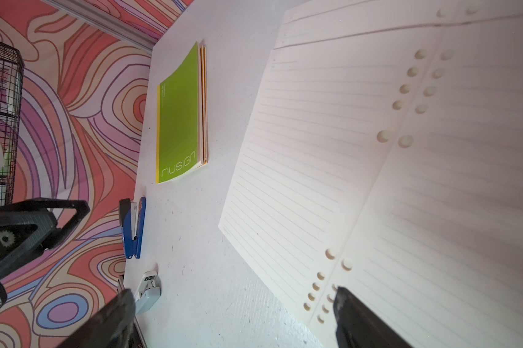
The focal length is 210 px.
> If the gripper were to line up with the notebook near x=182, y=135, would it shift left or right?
left
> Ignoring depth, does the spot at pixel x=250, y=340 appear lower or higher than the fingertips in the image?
Lower
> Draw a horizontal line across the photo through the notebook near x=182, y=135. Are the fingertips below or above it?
Below
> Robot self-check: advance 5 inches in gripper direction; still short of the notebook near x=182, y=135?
Yes
